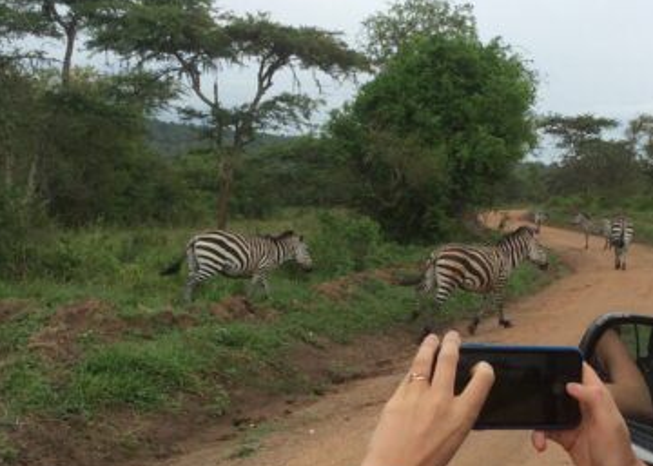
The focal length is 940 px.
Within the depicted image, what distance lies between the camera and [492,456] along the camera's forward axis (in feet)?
18.8

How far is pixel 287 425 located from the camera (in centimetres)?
712

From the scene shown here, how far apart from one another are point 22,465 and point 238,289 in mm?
8021

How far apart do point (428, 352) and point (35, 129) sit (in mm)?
20431

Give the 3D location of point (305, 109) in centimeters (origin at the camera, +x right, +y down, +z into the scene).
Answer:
(-47, -285, 2211)

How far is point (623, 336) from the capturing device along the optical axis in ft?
7.38

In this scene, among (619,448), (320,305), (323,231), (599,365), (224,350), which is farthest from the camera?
(323,231)

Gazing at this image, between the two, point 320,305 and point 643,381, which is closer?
point 643,381

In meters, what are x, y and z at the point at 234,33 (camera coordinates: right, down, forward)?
(-1.95, -4.26, 20.57)

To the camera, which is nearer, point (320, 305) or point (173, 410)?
point (173, 410)

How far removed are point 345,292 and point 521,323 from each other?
244 centimetres

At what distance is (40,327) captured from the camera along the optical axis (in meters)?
9.13

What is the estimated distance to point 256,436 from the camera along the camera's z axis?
6866mm

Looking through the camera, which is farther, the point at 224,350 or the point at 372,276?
the point at 372,276

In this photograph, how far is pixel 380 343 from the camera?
1092 cm

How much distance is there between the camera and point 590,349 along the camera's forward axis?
2222 mm

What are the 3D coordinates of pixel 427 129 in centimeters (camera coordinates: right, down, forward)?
(237, -241, 2206)

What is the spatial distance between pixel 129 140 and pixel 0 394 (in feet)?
60.7

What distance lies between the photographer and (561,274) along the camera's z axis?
63.1 feet

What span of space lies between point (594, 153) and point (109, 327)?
125 ft

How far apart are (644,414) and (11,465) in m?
4.90

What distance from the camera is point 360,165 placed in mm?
21616

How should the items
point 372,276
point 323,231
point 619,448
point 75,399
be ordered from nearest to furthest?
1. point 619,448
2. point 75,399
3. point 372,276
4. point 323,231
